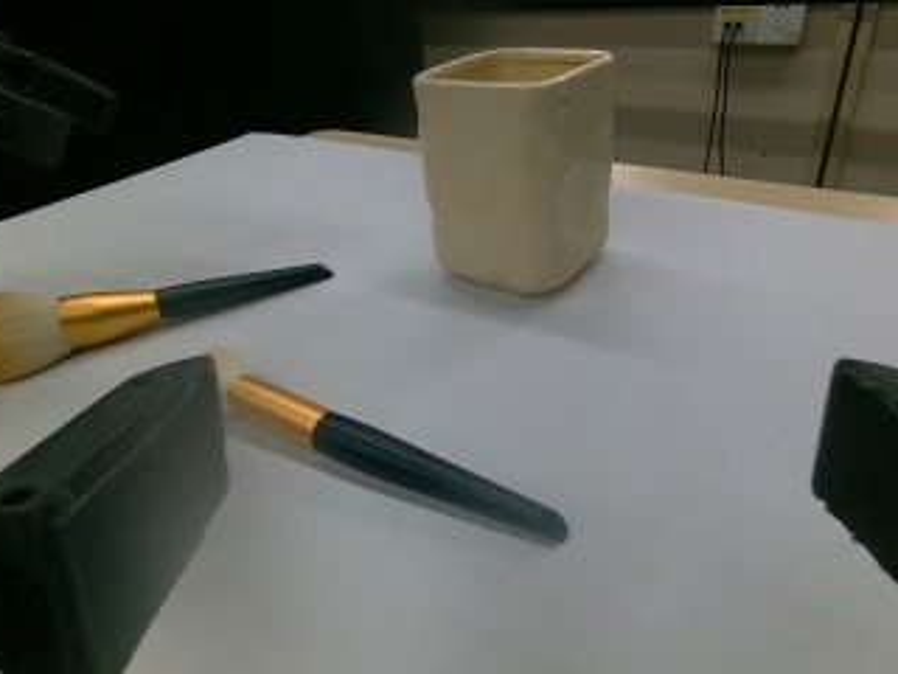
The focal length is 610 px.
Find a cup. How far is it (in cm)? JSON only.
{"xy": [514, 105], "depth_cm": 26.4}
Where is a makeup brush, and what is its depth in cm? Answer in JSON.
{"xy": [15, 329], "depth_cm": 29.2}
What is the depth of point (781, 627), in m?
0.16
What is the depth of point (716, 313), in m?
0.30
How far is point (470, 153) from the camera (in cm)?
29.0
